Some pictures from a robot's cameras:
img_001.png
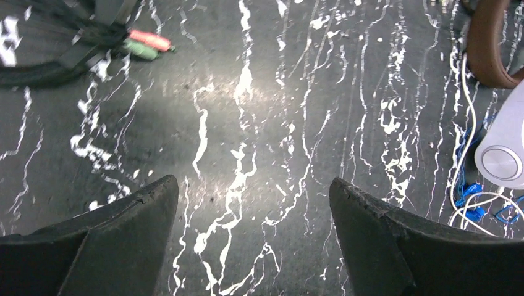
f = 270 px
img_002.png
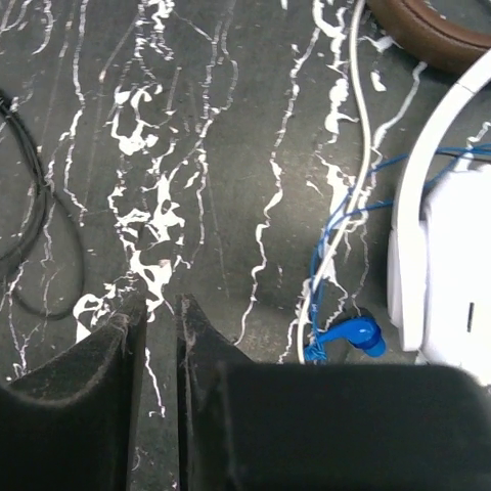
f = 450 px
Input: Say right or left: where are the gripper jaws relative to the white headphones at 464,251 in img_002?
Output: left
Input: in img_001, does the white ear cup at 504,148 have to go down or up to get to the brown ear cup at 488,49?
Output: up
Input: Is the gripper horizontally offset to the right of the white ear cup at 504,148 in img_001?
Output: No
